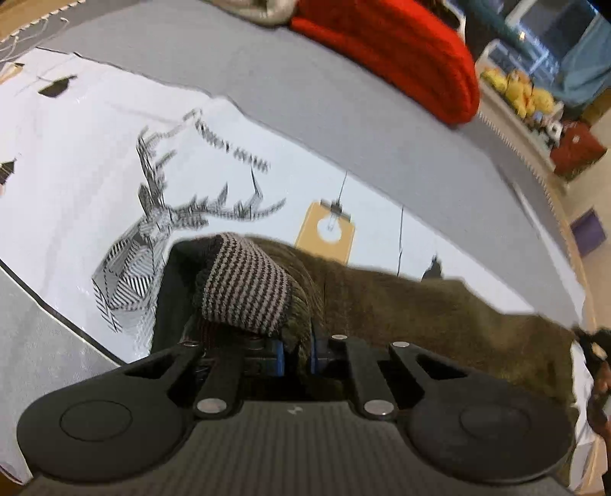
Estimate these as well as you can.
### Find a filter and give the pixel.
No filter in view

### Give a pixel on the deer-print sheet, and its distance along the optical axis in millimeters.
(76, 171), 206 mm

